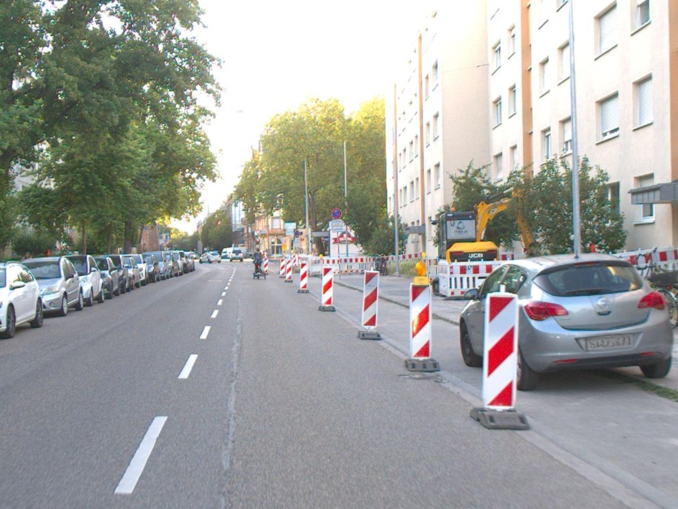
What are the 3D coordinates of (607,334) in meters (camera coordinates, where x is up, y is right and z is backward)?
(-0.84, 2.98, -11.06)

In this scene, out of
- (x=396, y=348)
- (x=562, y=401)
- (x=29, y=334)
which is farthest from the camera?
(x=29, y=334)

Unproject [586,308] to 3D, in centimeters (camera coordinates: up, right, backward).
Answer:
(-57, 275, -1112)

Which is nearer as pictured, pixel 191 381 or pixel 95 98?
pixel 191 381

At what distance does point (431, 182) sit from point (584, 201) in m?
32.3

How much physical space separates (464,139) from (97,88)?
22.2 meters

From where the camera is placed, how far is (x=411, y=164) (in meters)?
70.6

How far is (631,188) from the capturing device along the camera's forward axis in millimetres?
31040

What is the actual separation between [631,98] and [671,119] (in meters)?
3.37

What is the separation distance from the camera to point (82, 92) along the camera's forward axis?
36.4 meters

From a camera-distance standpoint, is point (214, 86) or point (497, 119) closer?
point (214, 86)

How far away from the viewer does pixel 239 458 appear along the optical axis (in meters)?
7.46

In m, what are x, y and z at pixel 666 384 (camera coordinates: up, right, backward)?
(-1.37, 3.63, -11.11)

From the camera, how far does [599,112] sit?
113ft

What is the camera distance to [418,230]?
63694 millimetres

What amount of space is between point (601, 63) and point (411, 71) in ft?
127

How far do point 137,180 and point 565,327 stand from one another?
190 ft

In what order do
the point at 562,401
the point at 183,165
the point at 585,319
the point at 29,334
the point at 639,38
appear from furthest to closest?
1. the point at 183,165
2. the point at 639,38
3. the point at 29,334
4. the point at 585,319
5. the point at 562,401

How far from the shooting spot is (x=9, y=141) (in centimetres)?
3371

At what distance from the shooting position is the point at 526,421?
9135 mm

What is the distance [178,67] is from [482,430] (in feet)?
105

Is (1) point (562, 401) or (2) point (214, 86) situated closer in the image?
(1) point (562, 401)

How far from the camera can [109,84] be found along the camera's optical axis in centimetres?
3718
